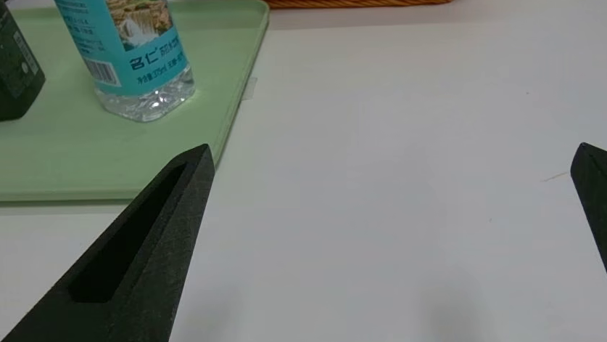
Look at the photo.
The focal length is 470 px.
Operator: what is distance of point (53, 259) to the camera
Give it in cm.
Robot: About 25.3 centimetres from the camera.
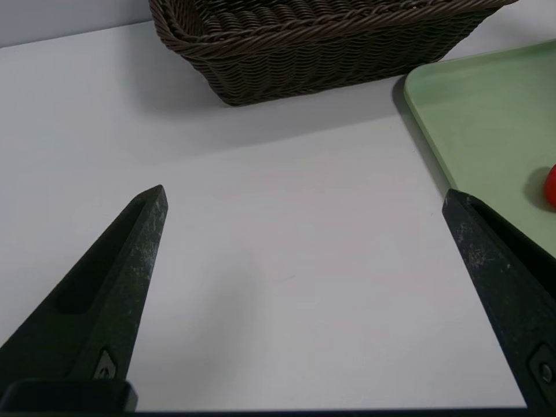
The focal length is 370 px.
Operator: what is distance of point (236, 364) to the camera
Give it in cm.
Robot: About 25.1 centimetres from the camera.
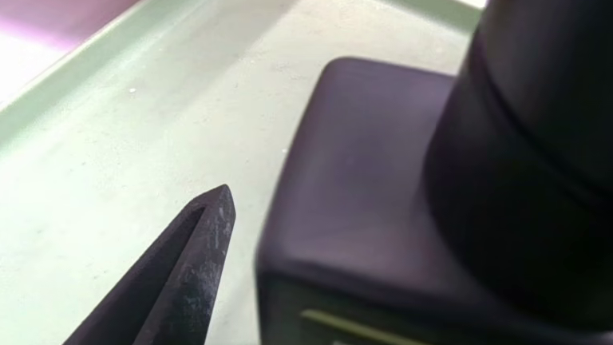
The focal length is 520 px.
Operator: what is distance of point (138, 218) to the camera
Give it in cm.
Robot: About 17.1 centimetres from the camera.
